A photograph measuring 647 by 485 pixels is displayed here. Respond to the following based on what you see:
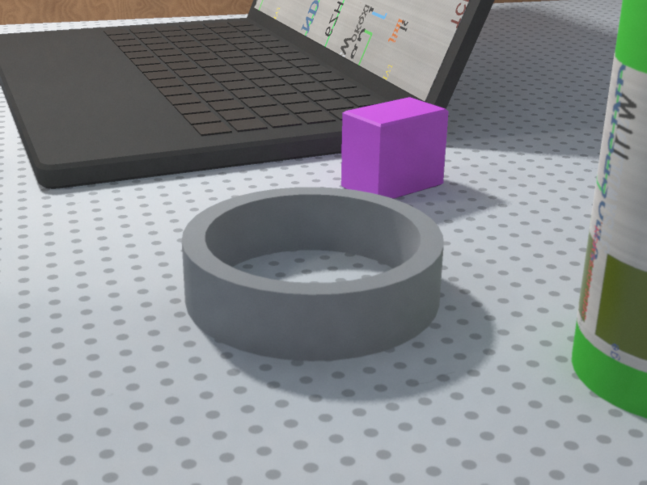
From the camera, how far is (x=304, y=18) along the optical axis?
650 mm

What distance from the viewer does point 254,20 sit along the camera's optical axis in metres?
0.73

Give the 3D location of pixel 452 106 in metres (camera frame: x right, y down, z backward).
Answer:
(0.078, -0.082, -0.564)

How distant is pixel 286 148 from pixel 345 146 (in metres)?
0.05

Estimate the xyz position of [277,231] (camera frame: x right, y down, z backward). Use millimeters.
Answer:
(-18, -4, -368)

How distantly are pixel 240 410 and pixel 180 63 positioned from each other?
37.1 centimetres

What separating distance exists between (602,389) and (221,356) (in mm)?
118

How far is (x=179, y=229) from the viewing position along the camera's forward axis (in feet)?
1.28

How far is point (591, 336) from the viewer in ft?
0.92

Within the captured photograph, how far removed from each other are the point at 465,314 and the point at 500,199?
4.48 inches

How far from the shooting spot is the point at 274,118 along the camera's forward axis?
49.2cm

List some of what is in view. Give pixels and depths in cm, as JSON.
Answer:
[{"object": "block", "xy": [394, 147], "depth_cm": 41.3}]

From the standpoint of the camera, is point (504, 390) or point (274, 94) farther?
point (274, 94)

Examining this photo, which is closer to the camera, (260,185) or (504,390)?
(504,390)

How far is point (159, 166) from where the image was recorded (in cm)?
44.4

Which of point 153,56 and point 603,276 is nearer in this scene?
point 603,276

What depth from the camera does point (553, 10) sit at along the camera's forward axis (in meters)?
0.85

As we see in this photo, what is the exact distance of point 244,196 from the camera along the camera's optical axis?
1.186 feet
